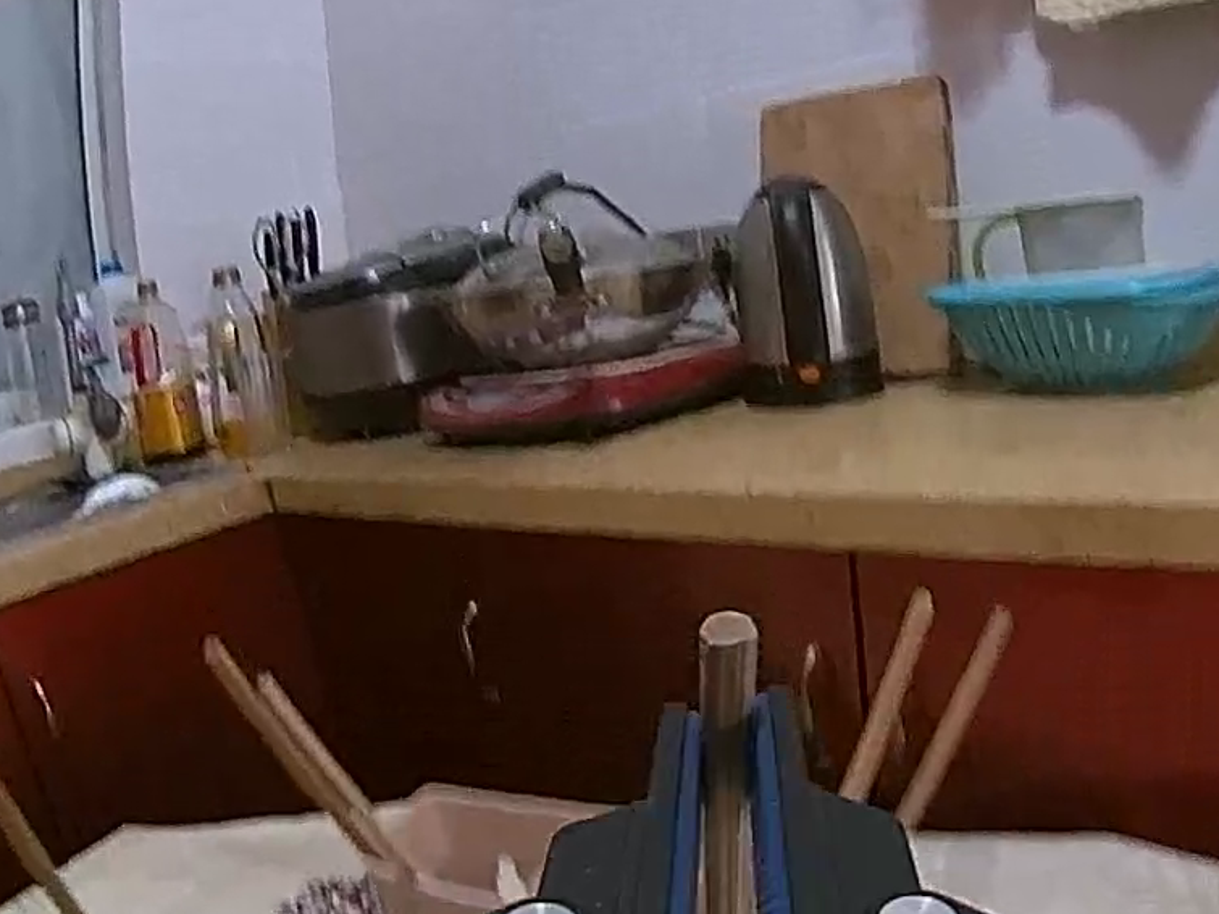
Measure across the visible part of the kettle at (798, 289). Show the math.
Real size ≈ 13.8 cm
Opposite edges: (733, 297), (869, 282)
Size in the image = √((869 − 733)² + (297 − 282)²) = 137 px
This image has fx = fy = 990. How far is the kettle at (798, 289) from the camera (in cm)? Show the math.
Depth = focal length × real size / size in the image = 990 × 13.8 / 137 = 99.7 cm
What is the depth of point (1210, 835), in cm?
56.3
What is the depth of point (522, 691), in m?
0.88
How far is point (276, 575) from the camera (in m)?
1.05
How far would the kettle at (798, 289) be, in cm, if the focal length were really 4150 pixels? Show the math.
Depth = focal length × real size / size in the image = 4150 × 13.8 / 137 = 418.0 cm
